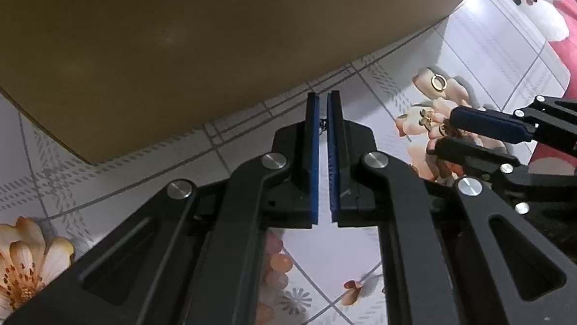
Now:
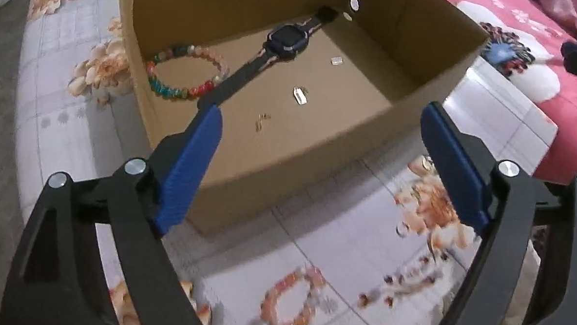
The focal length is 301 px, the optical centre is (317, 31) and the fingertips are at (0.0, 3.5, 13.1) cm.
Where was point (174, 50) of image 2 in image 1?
out of view
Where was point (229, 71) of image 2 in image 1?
out of view
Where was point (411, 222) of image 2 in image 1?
[419, 162]
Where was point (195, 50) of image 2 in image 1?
out of view
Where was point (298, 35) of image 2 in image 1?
out of view
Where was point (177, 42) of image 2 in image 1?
out of view
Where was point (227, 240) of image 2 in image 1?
[130, 176]
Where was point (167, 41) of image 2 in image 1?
out of view
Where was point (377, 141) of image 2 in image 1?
[376, 39]
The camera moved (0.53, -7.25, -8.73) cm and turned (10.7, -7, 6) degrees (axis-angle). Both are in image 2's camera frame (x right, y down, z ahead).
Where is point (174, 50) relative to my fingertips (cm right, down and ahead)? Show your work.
In image 1: out of view, so can't triangulate
Estimated depth ≈ 32.0 cm
Right of the camera ≈ -16.7 cm
Down from the camera ≈ 2.2 cm
From the fingertips = (right, down, depth) - fingertips = (-16.7, 2.2, 32.0) - (0.0, 3.5, 13.1) = (-16.7, -1.3, 18.9) cm
Between the fingers? no
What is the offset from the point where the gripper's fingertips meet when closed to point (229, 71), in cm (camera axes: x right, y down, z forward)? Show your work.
In image 1: out of view, so can't triangulate
Estimated depth ≈ 32.1 cm
Right of the camera ≈ -9.8 cm
Down from the camera ≈ 4.5 cm
From the fingertips = (right, down, depth) - fingertips = (-9.8, 4.5, 32.1) - (0.0, 3.5, 13.1) = (-9.8, 1.0, 19.0) cm
Between the fingers? no
